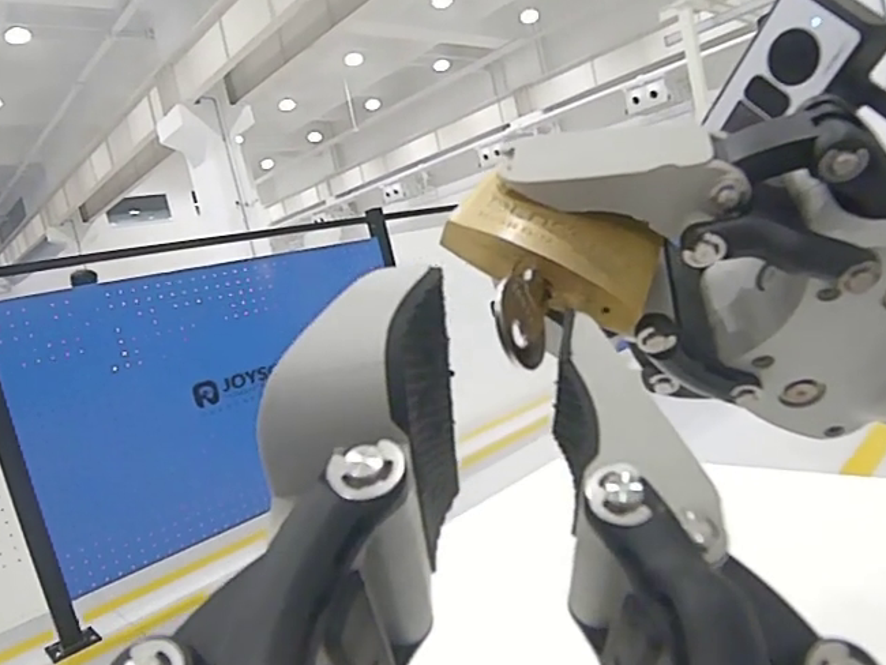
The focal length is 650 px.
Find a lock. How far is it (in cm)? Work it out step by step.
Position in the image: (563, 244)
Edges: (450, 217), (648, 287)
Span in the image = sqrt((648 - 450)^2 + (287 - 217)^2) = 210 px
Actual span: about 4.6 cm
Depth = focal length * actual span / span in the image = 650 * 4.6 / 210 = 14.2 cm
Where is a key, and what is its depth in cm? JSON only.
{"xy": [520, 316], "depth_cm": 13.7}
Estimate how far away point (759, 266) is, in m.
0.16
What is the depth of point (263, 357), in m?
2.38
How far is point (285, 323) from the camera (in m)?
2.45
